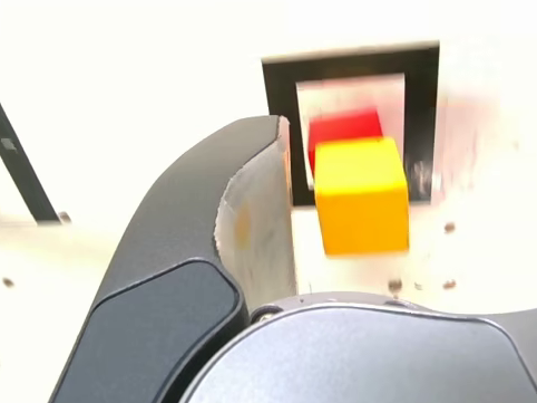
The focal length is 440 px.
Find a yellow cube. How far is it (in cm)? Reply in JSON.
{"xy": [359, 178], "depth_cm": 20.1}
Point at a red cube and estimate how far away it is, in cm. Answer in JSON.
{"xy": [357, 124], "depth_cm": 24.9}
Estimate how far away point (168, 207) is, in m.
0.084
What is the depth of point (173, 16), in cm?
23.7
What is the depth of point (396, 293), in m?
0.332
